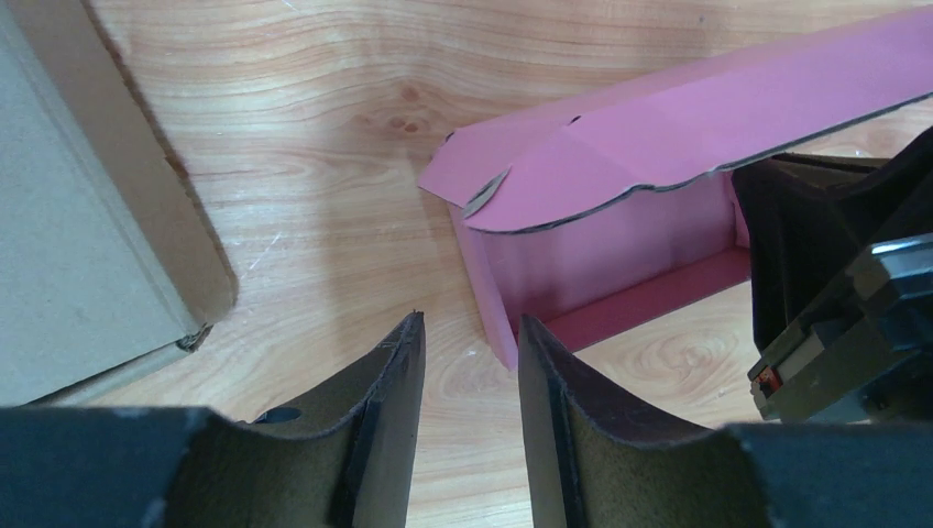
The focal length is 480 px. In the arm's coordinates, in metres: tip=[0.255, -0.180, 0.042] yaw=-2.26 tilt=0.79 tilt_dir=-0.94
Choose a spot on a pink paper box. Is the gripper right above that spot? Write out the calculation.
Pink paper box: at (594, 233)
Spot straight below the gripper: (447, 301)
Gap right in the image ~ 0.059 m
Gap up in the image ~ 0.027 m
Image right, in the arm's axes = (cos(yaw), sin(yaw)) = (cos(-2.26), sin(-2.26)) = (-0.636, -0.772)
Image up, in the arm's axes = (-sin(yaw), cos(yaw)) = (0.772, -0.636)
Move = gap right * image right + gap up * image up = 0.059 * (-0.636, -0.772) + 0.027 * (0.772, -0.636) = (-0.017, -0.063) m
Goal = tip + move = (0.255, -0.180) + (-0.017, -0.063) = (0.238, -0.243) m
Length of the move = sqrt((-0.017)**2 + (-0.063)**2) = 0.065 m
Lined up (within 0.02 m)? 0.065 >= 0.02, so no
